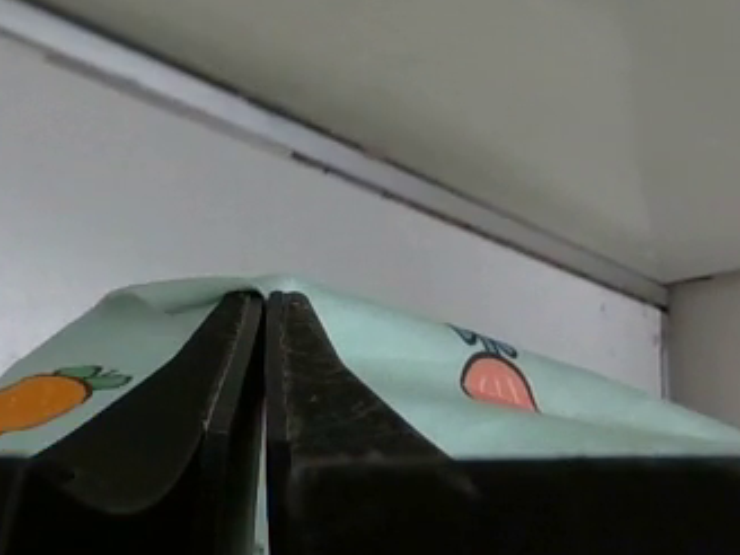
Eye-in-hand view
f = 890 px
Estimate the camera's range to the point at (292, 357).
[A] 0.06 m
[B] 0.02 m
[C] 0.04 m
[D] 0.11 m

D

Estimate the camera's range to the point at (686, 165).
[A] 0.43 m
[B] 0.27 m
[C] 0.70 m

C

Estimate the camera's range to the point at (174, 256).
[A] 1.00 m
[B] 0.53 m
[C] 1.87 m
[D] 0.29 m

B

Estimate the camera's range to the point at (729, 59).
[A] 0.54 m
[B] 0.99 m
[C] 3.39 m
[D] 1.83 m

A

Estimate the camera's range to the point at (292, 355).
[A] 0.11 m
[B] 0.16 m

A

